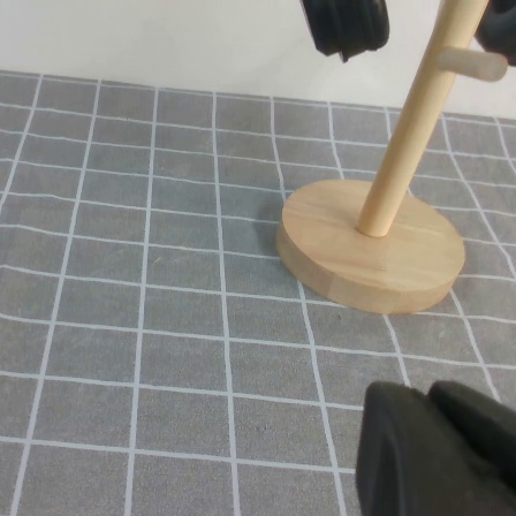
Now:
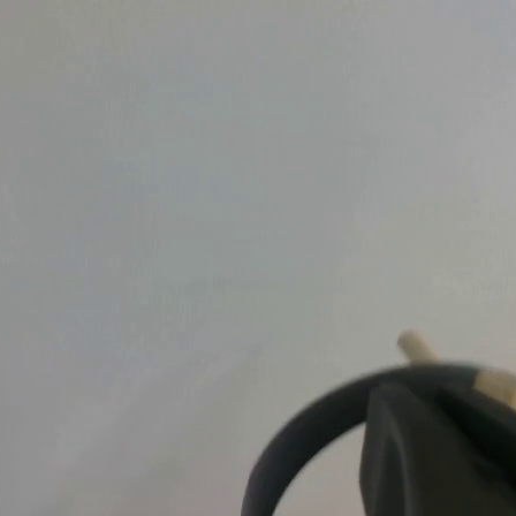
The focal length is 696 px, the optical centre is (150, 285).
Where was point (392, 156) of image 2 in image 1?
out of view
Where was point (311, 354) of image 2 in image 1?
out of view
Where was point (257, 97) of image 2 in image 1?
out of view
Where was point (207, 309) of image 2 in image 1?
out of view
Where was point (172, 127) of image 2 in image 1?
out of view
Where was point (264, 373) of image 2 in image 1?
out of view
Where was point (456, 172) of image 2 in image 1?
out of view
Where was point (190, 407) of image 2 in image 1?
out of view
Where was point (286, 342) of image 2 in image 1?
out of view
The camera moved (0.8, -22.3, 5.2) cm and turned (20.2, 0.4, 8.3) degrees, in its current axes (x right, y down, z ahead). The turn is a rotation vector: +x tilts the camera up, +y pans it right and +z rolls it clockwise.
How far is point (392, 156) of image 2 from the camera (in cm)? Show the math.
Same point in image 1: out of view, so can't triangulate
Depth ≈ 43.4 cm
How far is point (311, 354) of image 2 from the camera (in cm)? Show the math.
Same point in image 1: out of view, so can't triangulate
Depth ≈ 48.4 cm
